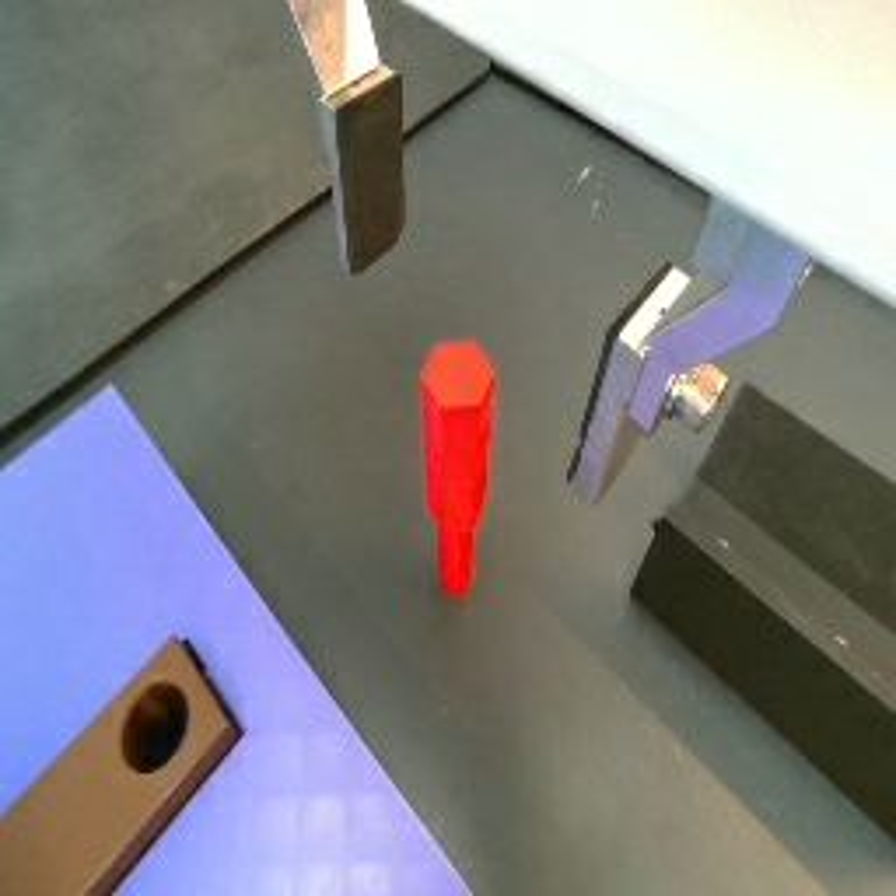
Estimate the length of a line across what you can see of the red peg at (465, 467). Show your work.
Physical span ≈ 2.0 cm
Opposite edges: (428, 467), (488, 467)
Apparent span = 488 − 428 = 60 px
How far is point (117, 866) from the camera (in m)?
0.142
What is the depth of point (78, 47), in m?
0.294
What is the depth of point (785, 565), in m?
0.238
